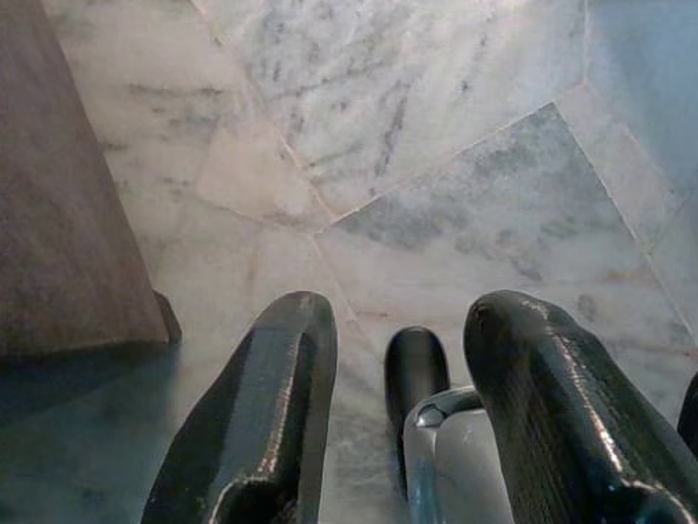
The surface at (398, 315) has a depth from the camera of 652 millimeters.
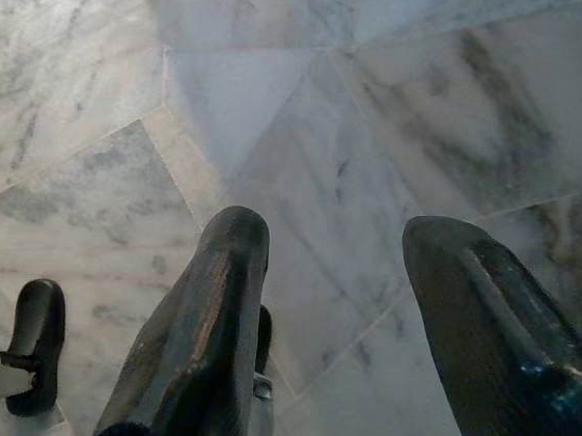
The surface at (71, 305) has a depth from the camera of 638 millimeters.
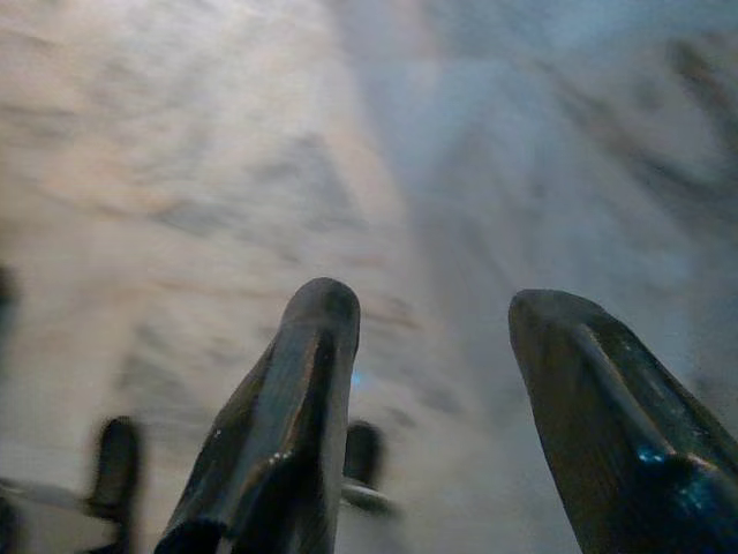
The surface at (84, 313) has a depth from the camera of 762 millimeters.
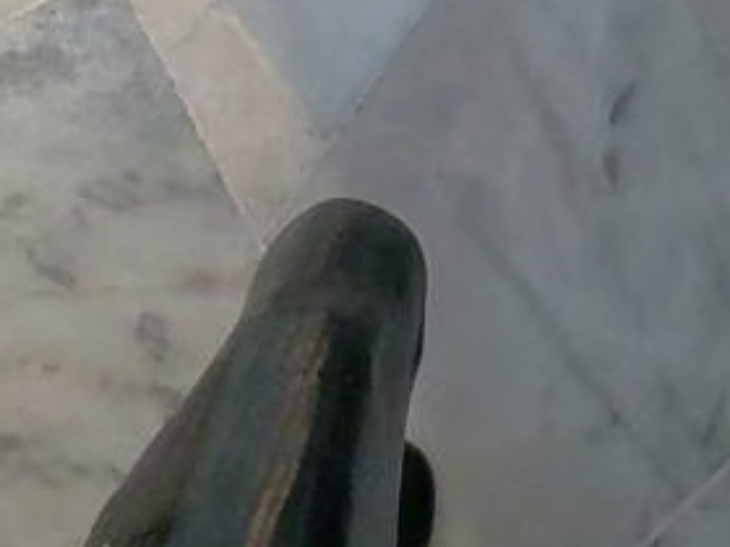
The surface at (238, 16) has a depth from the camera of 664 millimeters.
